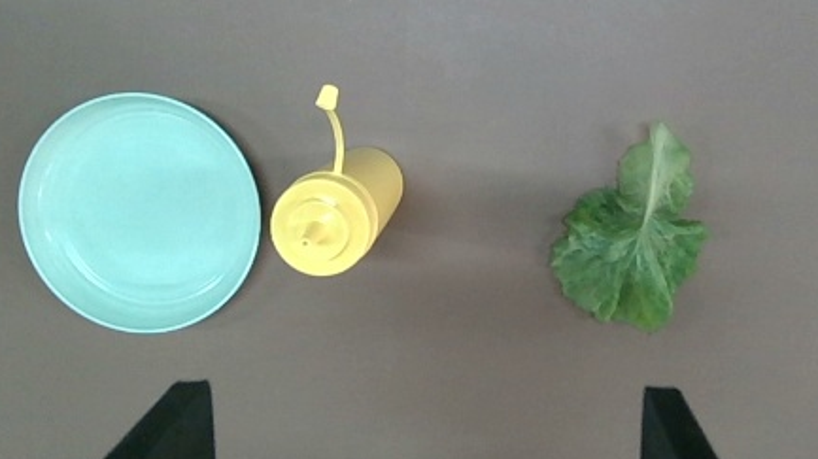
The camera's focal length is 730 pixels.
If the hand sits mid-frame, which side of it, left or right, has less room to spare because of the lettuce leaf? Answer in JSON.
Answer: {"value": "right"}
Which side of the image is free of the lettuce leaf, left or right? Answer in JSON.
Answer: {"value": "left"}
